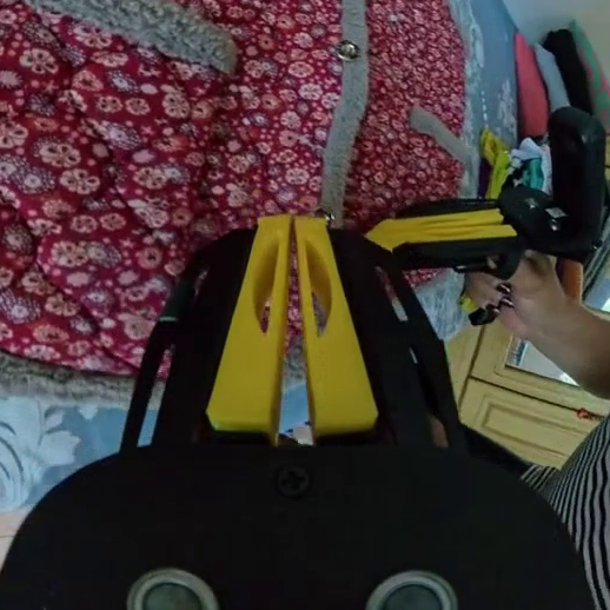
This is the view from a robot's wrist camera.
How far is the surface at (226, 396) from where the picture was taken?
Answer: It's roughly 71mm from the lens.
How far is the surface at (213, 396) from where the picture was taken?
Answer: It's roughly 71mm from the lens.
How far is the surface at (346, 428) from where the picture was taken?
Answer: It's roughly 69mm from the lens.
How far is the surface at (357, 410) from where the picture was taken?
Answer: It's roughly 71mm from the lens.
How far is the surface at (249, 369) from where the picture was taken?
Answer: It's roughly 76mm from the lens.
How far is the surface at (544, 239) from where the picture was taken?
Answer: It's roughly 178mm from the lens.
